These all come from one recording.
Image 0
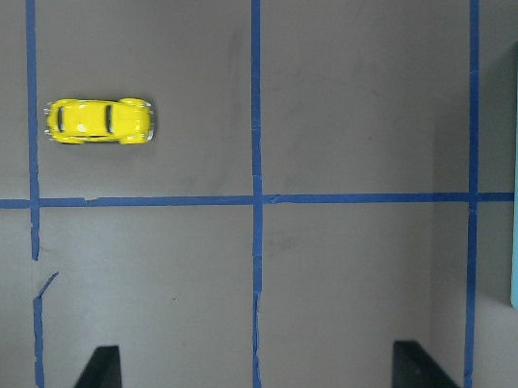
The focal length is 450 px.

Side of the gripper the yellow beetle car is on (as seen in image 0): left
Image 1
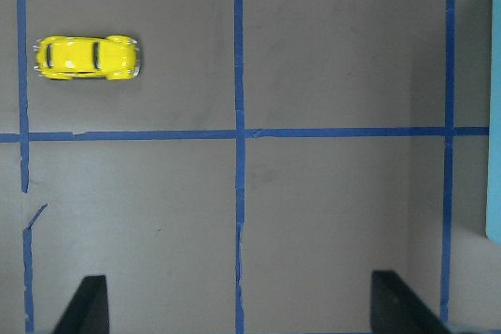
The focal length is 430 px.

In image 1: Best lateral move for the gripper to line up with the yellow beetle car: left.
